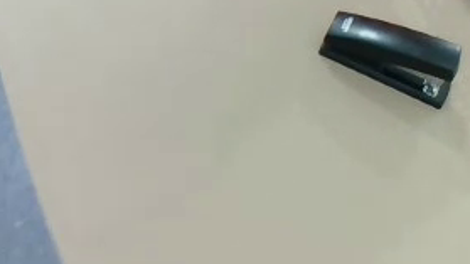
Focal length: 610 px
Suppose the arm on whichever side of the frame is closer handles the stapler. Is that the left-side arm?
No
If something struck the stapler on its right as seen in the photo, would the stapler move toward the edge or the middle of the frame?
The middle
